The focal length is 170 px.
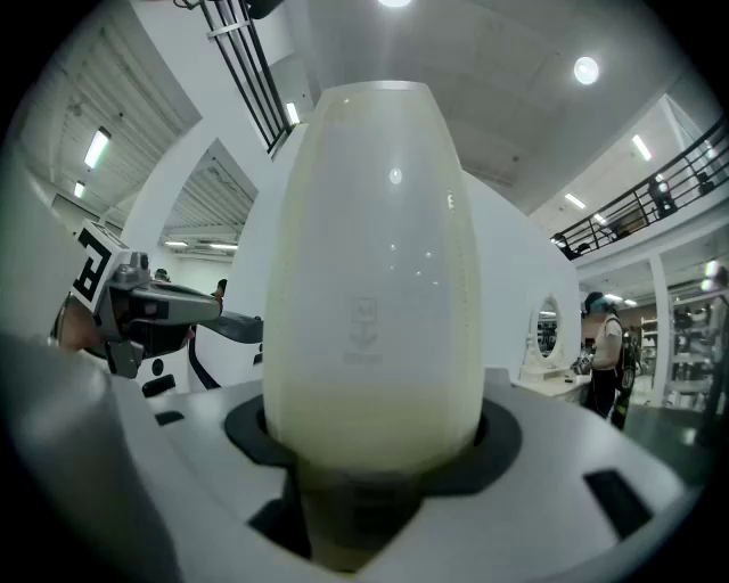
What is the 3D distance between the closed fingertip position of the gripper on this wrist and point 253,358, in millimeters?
998

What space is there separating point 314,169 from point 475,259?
8.5 cm

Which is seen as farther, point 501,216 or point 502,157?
point 502,157

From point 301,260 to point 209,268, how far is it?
4.944 metres

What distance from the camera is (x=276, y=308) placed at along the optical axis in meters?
0.062

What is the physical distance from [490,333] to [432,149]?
157.1 cm

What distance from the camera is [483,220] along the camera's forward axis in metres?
1.422

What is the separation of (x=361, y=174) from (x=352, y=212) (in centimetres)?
2.2

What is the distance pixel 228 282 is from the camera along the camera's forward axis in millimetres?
1366

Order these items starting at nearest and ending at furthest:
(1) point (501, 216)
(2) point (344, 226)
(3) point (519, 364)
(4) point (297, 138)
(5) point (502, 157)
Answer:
1. (2) point (344, 226)
2. (3) point (519, 364)
3. (1) point (501, 216)
4. (4) point (297, 138)
5. (5) point (502, 157)

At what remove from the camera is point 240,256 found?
4.641 feet

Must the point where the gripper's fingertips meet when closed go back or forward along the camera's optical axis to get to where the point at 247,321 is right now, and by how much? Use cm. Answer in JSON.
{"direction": "forward", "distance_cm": 76.5}

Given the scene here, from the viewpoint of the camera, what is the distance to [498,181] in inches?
137.07

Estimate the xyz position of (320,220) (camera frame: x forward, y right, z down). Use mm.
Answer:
(67, -19, -28)

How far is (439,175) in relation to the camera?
72mm

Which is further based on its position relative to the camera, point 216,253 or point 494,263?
point 216,253

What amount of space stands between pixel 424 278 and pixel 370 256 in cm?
2.2

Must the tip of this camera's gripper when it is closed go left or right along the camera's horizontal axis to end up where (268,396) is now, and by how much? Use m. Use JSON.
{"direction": "left", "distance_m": 0.033}

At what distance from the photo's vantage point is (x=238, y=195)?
169.1 cm

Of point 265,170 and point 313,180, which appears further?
point 265,170

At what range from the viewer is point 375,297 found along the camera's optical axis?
61 millimetres

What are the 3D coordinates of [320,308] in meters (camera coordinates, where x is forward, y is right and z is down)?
(0.061, -0.017, 0.007)

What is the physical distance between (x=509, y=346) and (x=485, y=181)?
444.3 centimetres

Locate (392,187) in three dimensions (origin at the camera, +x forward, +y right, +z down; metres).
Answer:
(0.070, 0.011, -0.045)

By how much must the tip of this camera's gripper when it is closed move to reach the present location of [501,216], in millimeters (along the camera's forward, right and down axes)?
(1333, 1399, -797)

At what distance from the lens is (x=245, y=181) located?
56.06 inches

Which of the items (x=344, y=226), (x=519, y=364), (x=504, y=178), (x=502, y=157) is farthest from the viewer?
(x=504, y=178)
